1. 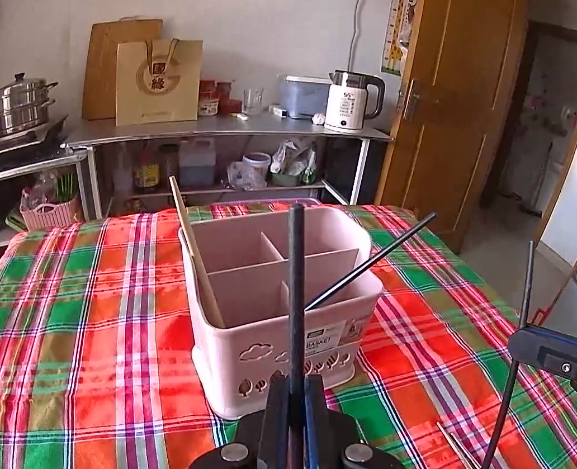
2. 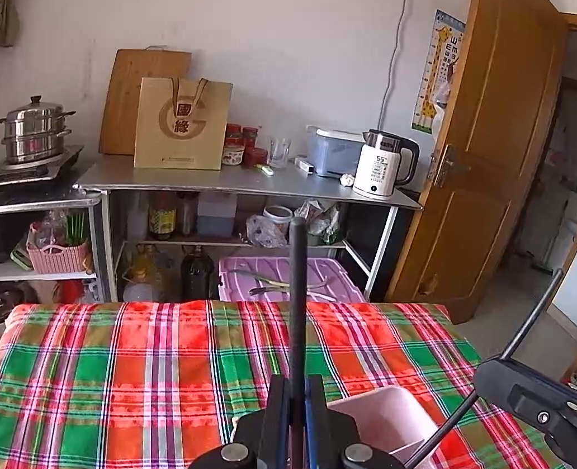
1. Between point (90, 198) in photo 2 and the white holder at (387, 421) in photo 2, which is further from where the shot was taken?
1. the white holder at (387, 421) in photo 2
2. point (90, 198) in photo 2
2.
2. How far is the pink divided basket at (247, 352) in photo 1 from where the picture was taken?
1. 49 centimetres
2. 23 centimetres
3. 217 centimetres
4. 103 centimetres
2.
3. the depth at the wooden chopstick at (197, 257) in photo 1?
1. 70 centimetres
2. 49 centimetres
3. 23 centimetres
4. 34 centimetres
3.
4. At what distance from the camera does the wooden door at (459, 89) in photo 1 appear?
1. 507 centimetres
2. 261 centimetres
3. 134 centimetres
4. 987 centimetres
3.
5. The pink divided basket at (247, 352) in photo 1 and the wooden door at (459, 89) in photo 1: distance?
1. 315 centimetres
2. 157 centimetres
2.
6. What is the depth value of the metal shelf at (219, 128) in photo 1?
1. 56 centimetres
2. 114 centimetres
2.
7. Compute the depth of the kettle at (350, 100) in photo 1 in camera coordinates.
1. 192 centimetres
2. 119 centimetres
2.
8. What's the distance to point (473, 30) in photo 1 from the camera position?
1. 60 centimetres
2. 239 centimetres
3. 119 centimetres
3.
